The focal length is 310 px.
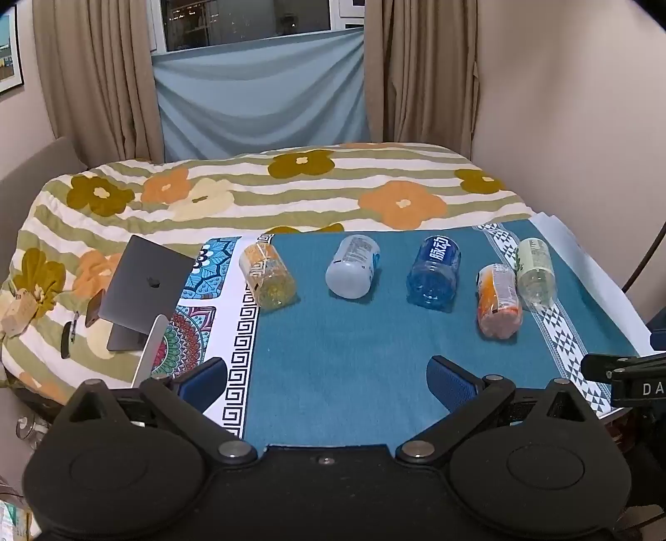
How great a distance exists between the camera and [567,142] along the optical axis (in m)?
0.744

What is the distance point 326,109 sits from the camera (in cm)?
144.1

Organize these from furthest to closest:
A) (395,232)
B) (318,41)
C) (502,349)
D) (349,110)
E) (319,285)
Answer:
1. (349,110)
2. (318,41)
3. (395,232)
4. (319,285)
5. (502,349)

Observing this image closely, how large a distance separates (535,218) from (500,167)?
85.3 centimetres

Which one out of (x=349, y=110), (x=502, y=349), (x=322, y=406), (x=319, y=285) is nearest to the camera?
(x=322, y=406)

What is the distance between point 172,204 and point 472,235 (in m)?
1.027

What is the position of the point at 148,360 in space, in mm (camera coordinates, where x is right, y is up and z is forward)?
(-216, -86, 325)

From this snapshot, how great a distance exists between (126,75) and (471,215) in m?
1.613

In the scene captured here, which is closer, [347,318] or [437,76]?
[347,318]

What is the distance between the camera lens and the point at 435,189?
3.269ft

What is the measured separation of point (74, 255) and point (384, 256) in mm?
966

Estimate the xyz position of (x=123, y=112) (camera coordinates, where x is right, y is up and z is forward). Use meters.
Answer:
(-0.997, 0.865, 1.089)

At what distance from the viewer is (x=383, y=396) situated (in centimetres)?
31.5

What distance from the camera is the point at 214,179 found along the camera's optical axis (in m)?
1.093

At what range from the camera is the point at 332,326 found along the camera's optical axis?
1.272 feet

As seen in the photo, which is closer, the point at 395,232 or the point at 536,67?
the point at 395,232

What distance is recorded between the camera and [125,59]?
36.22 inches

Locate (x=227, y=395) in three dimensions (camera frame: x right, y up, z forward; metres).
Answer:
(-0.112, -0.120, 0.322)

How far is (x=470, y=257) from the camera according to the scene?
46.8cm

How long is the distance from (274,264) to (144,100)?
144.6cm

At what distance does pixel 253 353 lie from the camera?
363 mm

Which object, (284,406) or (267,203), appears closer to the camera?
(284,406)

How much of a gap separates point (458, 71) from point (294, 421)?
1.636m
